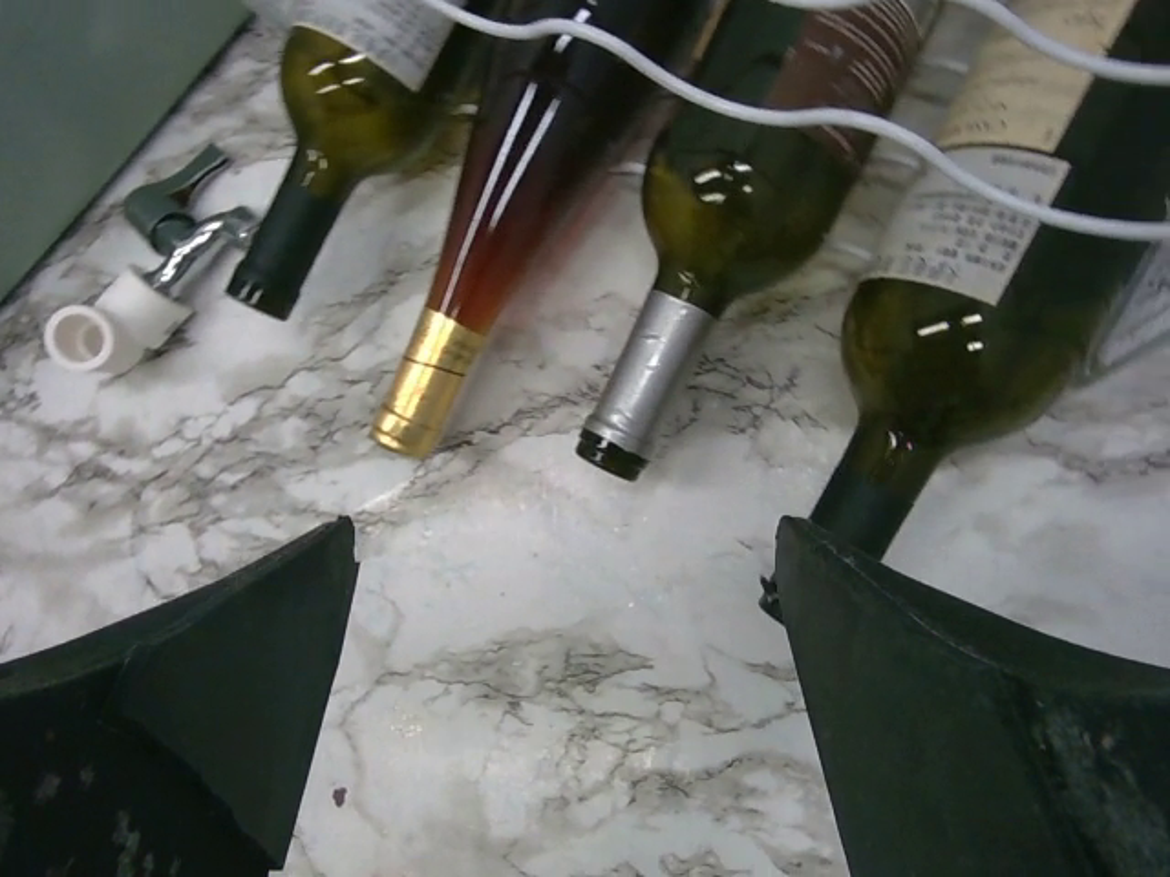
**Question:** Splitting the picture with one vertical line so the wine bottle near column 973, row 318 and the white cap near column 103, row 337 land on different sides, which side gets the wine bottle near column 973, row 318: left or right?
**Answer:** right

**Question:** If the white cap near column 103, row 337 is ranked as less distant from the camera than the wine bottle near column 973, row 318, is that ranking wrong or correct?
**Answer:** wrong

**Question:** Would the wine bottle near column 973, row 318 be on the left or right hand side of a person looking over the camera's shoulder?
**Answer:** right

